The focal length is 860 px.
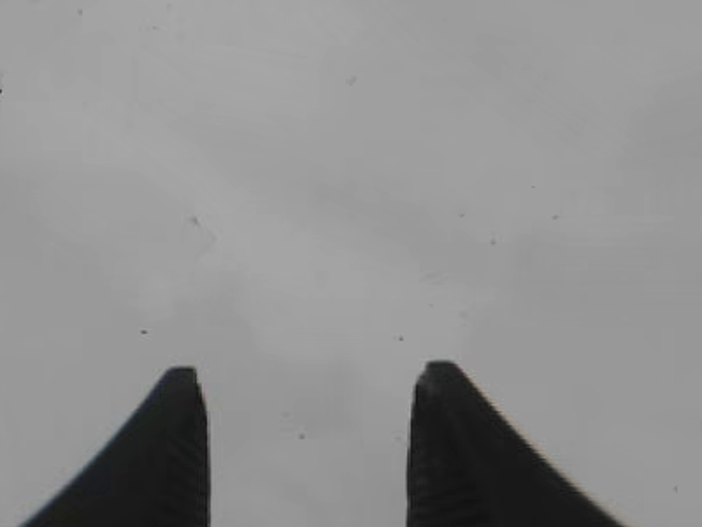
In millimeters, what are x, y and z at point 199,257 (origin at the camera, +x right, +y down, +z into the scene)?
(-52, -2, 291)

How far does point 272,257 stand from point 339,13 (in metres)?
0.083

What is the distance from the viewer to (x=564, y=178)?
0.908 feet

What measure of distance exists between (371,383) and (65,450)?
11.5 centimetres

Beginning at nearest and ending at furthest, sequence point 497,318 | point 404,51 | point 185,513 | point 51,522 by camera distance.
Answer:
1. point 51,522
2. point 185,513
3. point 404,51
4. point 497,318

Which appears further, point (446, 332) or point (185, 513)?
point (446, 332)

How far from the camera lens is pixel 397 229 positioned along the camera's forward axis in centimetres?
28.4

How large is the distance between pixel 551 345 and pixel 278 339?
92 mm

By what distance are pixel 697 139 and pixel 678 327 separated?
2.44 inches

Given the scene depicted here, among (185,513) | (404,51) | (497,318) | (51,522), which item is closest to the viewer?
(51,522)

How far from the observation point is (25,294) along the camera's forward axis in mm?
298

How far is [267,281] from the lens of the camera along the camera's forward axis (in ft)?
0.959

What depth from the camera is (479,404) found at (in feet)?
0.345

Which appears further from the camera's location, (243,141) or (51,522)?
(243,141)

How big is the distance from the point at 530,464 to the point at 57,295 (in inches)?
9.40

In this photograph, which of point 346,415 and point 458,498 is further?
point 346,415

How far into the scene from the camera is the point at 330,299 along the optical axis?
0.293m

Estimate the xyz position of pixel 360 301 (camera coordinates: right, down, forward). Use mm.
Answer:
(3, 13, 293)

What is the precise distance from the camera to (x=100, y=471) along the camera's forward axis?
8.9 centimetres

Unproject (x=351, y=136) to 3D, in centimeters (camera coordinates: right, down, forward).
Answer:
(0.0, -4.1, 27.6)

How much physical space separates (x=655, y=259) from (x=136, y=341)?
177 mm

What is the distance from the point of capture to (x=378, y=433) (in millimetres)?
307

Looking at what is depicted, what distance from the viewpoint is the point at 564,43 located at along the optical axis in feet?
0.865
